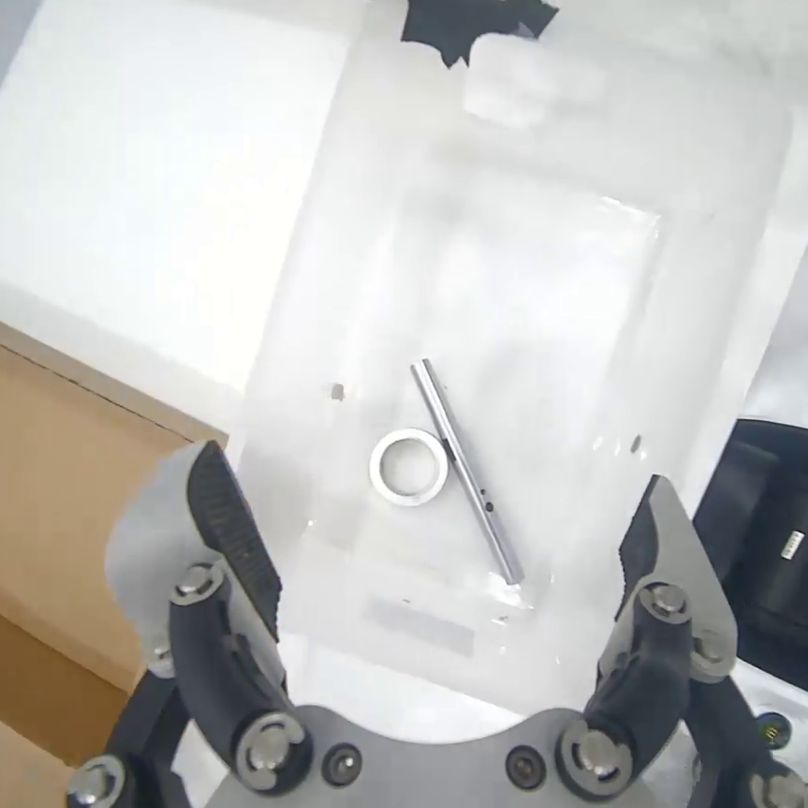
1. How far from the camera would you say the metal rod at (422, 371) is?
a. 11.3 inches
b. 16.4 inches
a
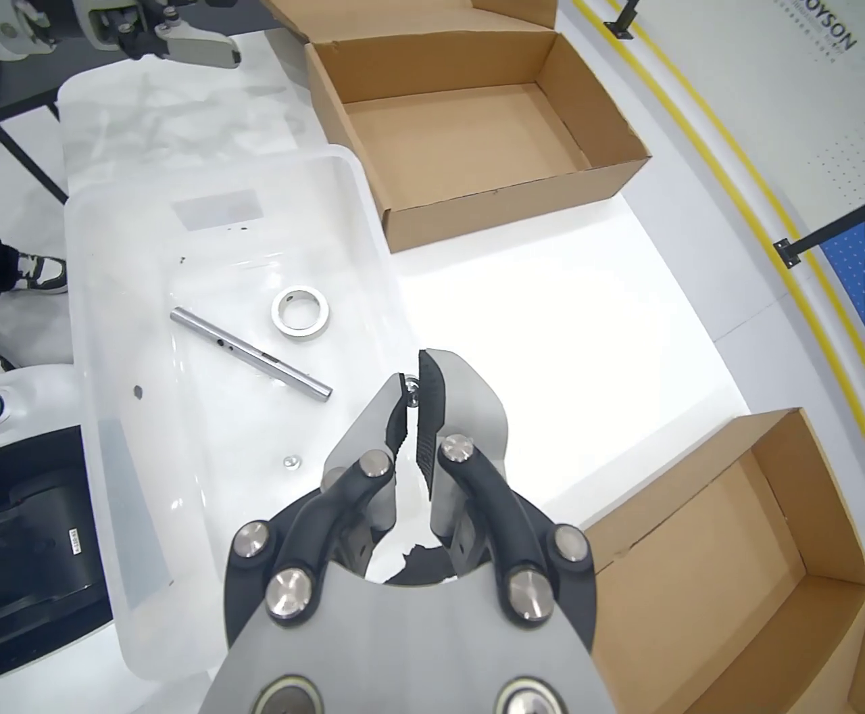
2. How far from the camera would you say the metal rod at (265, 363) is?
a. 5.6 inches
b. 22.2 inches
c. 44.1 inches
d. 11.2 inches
d
